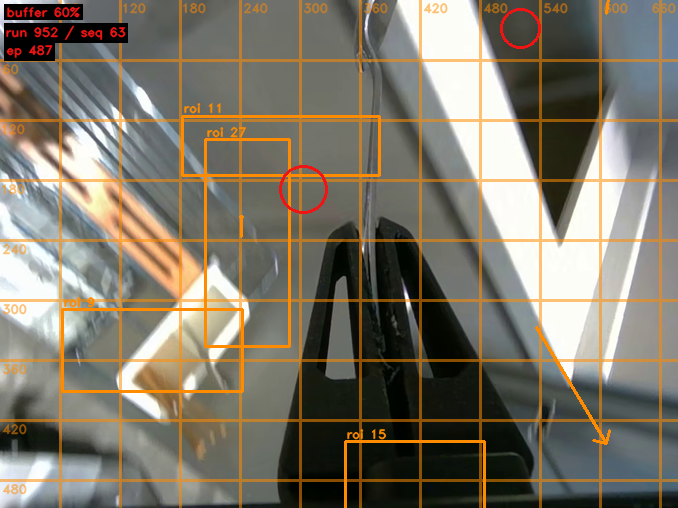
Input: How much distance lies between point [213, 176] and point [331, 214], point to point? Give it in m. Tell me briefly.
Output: About 0.207 meters, straight-line.
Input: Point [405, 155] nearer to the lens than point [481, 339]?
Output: yes
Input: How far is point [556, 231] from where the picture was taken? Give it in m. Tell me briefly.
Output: About 0.628 meters from the camera.
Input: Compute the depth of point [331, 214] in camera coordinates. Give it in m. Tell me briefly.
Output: Point [331, 214] sits about 0.644 meters away.
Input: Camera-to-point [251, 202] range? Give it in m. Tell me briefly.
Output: Its depth is about 0.727 meters.
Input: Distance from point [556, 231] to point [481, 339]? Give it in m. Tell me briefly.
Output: I get 0.203 meters.
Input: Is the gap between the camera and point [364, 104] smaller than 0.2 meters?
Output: no
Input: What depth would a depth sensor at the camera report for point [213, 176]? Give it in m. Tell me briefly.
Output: Somewhere near 0.714 meters.
